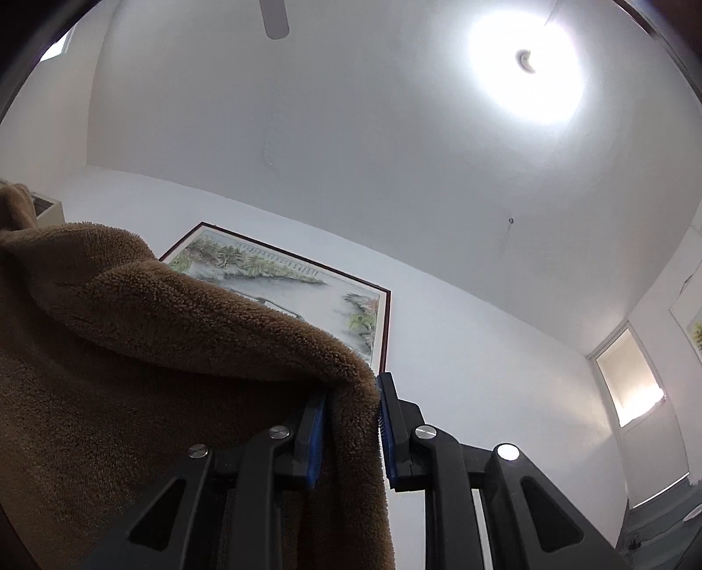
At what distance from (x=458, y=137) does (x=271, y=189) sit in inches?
55.79

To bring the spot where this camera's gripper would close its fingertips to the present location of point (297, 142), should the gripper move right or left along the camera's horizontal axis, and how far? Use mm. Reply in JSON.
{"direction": "left", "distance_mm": 402}

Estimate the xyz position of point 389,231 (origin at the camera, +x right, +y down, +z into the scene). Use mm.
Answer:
(268, -563, 2022)

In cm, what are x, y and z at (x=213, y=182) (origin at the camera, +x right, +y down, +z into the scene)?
(-116.4, -101.4, 186.7)

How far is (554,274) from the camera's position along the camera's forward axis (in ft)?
6.460

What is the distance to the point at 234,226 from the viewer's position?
1695mm

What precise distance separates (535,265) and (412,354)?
4.884 ft

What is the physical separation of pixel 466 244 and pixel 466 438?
1461 millimetres

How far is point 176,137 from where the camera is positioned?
1594 mm

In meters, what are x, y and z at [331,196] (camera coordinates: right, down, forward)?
(-0.169, -0.805, 1.895)

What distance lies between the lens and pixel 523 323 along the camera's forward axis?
7.582 ft

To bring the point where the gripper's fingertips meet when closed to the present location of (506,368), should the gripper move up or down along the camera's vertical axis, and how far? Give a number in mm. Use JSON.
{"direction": "down", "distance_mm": 412}

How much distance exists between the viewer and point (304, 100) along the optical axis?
144.4 cm

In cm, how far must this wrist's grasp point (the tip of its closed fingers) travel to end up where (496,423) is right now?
154.6

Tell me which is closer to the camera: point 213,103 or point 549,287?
point 213,103

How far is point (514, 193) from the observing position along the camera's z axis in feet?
5.385

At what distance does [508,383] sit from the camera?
1.571 metres

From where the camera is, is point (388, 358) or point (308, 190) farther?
point (308, 190)

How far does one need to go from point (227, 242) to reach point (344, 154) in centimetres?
98.8

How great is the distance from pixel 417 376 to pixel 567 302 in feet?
6.561

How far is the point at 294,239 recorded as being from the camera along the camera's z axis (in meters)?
1.841

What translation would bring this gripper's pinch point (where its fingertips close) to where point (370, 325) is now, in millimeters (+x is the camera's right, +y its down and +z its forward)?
(90, 78, 1368)

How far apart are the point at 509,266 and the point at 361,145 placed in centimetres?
153.1

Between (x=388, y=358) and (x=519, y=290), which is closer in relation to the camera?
(x=388, y=358)

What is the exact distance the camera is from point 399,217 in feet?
6.362
